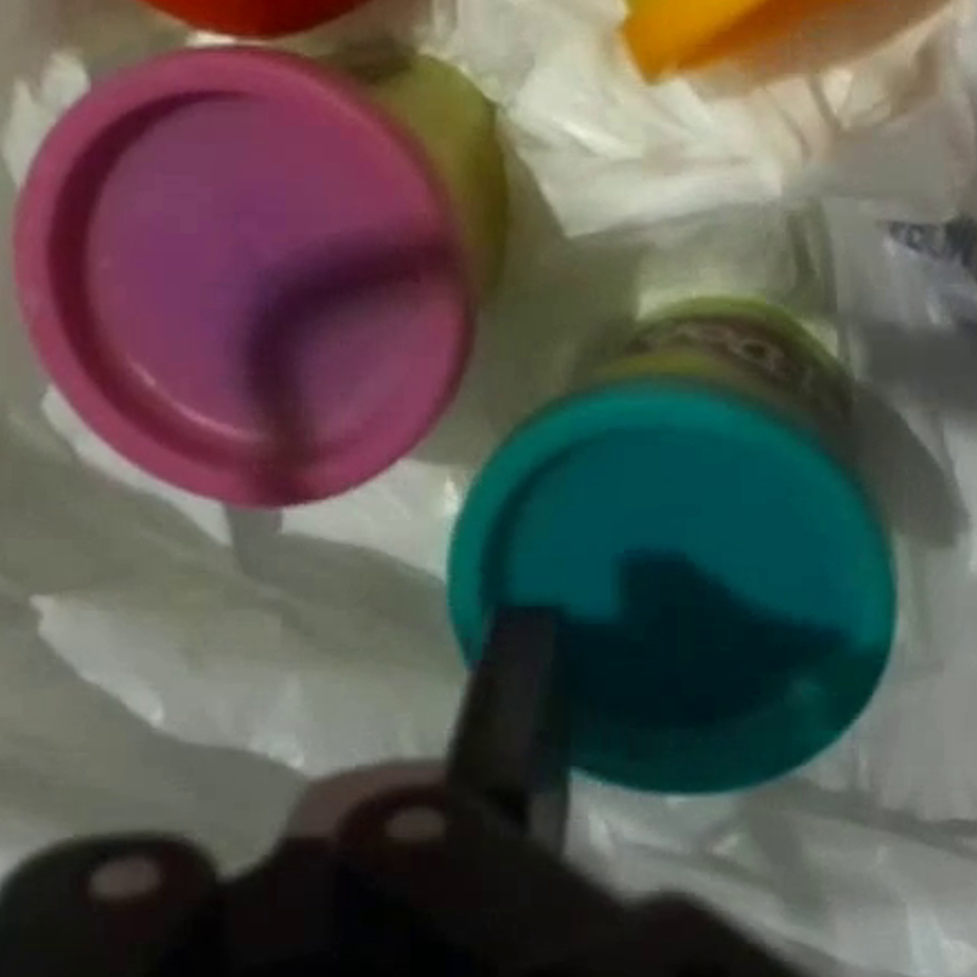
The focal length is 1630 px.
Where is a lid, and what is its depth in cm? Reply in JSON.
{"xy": [236, 225], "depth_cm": 17.7}
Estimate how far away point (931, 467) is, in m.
0.223
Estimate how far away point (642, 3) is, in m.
0.174
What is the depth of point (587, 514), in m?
0.183
